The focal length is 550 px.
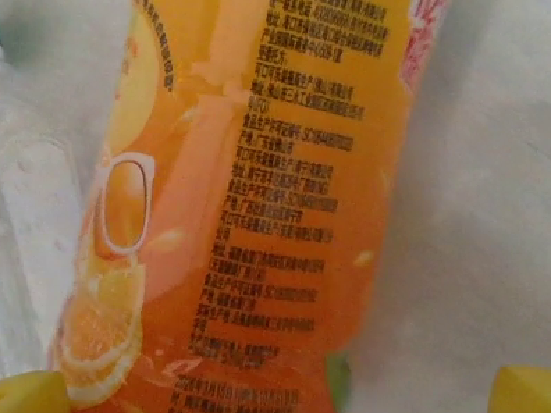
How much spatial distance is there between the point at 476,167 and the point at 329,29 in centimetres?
6.1

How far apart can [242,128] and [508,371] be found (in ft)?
0.187

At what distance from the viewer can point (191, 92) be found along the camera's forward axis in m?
0.082

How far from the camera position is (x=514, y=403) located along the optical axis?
0.283 ft

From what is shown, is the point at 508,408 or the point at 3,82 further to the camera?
the point at 3,82

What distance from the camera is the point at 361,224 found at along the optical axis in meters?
0.093

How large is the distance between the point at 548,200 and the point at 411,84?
4.9 centimetres

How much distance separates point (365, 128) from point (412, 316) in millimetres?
63

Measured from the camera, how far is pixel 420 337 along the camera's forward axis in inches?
5.24

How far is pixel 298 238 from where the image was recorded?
87 mm

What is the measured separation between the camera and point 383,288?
0.445 feet

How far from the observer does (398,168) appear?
131 millimetres

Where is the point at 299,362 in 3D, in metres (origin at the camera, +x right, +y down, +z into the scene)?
(0.004, 0.026, 0.092)

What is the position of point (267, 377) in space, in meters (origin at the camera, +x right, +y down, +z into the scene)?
(-0.001, 0.028, 0.090)

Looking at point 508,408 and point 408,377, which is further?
point 408,377

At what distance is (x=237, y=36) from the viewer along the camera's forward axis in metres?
0.079

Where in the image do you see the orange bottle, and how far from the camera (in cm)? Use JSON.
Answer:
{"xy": [277, 175], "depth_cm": 8.4}

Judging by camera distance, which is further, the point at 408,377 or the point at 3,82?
the point at 3,82
